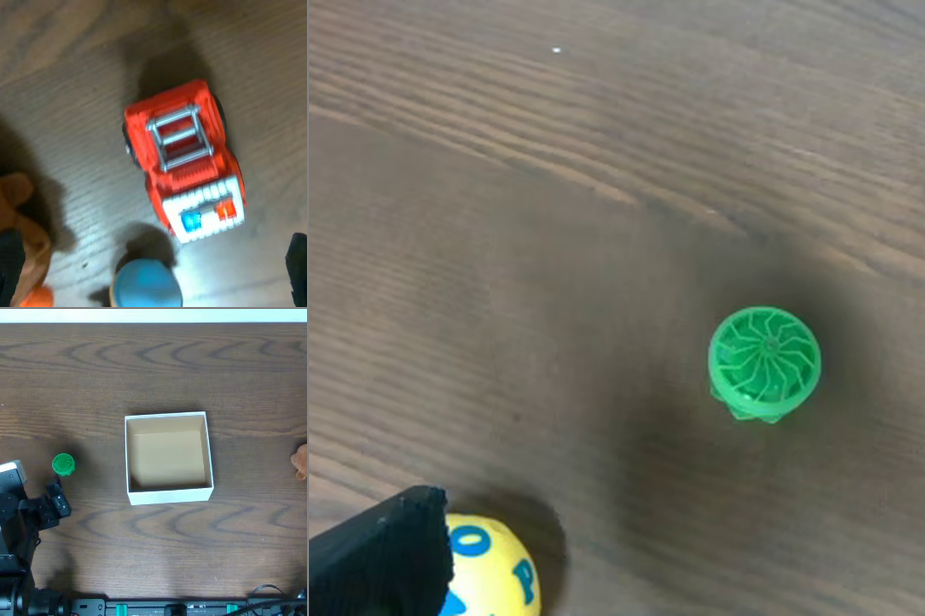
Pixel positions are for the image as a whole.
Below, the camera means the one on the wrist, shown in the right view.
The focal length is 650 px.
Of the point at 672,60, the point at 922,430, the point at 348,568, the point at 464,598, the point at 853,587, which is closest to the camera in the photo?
the point at 348,568

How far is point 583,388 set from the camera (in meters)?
0.315

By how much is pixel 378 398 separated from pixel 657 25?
0.916ft

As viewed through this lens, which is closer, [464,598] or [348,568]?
[348,568]

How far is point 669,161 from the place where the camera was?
0.373m

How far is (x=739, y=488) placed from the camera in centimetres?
29.0

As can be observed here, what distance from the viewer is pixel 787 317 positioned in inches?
11.70

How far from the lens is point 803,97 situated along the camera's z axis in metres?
0.392

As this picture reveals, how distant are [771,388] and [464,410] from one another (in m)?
0.138

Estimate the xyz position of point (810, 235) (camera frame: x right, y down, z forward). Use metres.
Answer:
(0.106, -0.040, 0.347)

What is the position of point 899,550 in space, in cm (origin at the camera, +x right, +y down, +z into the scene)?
(12.5, 10.9, 27.3)

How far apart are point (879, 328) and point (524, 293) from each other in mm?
181

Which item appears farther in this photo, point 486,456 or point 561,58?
point 561,58

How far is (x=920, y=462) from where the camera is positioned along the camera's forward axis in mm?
289

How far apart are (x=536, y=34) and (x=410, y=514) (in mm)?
381

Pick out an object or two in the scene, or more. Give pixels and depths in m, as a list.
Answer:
- green round toy (763, 365): 0.287 m

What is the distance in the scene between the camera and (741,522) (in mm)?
283

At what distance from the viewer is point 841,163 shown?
0.368 meters
